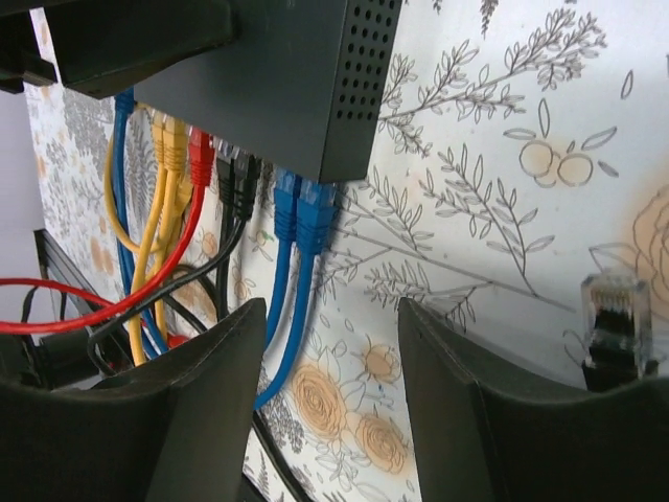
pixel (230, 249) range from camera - 21 centimetres
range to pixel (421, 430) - 10 centimetres
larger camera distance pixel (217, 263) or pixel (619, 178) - pixel (217, 263)
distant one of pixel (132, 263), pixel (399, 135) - pixel (132, 263)
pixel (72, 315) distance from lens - 57 centimetres
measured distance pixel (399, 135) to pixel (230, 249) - 10 centimetres
